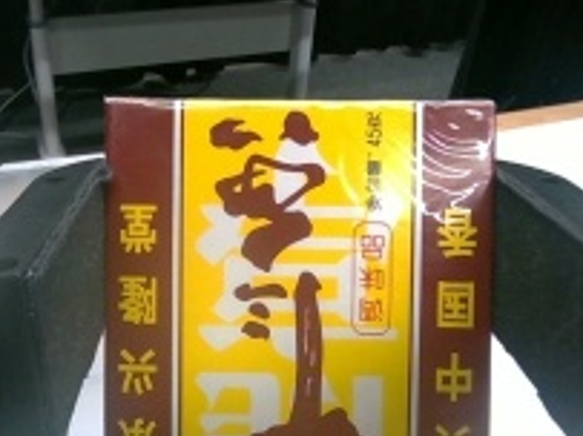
<question>Camera-to-surface at (156, 199) range?</question>
<answer>roughly 0.096 meters</answer>
<question>Camera-to-surface at (380, 167) range?</question>
<answer>roughly 0.097 meters</answer>
<question>How far away does the surface at (165, 87) sit from the point where this was shot?</question>
<answer>roughly 2.245 meters</answer>
<question>Estimate depth: the surface at (475, 147).</question>
<answer>roughly 0.098 meters</answer>
<question>Need to know if the surface at (337, 41) is further from the camera than the surface at (308, 156).</question>
<answer>yes</answer>
<question>Would you say the surface at (245, 273) lies more than 0.2 meters from where the camera is?</question>
<answer>no</answer>
<question>Measure the straight-line distance from the surface at (156, 199) to the surface at (165, 87).</question>
<answer>roughly 2.243 meters</answer>
